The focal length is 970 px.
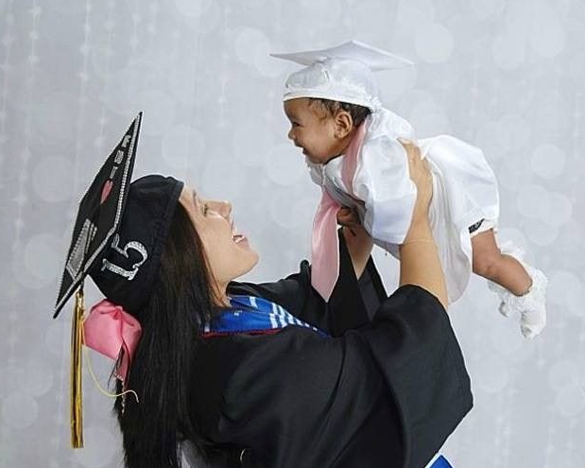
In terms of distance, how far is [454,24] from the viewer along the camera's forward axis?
191cm

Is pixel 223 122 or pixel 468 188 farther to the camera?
pixel 223 122

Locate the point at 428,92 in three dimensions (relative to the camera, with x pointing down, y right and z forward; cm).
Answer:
(-28, 27, 190)

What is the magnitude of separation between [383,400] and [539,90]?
1025mm

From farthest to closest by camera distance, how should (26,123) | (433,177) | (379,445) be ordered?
(26,123), (433,177), (379,445)

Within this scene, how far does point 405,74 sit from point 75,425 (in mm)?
1001

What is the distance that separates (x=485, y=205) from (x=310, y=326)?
298 mm

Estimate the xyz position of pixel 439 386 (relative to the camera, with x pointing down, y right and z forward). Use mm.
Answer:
(180, 174, 1144)

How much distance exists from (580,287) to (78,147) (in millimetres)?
1035

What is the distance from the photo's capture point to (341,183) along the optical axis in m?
1.32

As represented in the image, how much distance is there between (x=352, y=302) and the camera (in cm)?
140

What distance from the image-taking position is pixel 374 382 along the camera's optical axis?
1.12 m

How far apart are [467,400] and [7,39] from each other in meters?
1.05

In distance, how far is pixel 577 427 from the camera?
2005 millimetres

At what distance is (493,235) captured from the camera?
1.41 m

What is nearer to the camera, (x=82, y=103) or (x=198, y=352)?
(x=198, y=352)

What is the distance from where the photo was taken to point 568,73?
196cm

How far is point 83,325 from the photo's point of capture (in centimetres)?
118

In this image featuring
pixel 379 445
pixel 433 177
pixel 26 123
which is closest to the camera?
pixel 379 445

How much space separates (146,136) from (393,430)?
2.82 feet

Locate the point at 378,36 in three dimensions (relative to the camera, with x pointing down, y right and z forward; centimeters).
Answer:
(-38, 17, 187)

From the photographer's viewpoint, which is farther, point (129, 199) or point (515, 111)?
point (515, 111)

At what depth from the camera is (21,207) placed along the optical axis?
174 centimetres
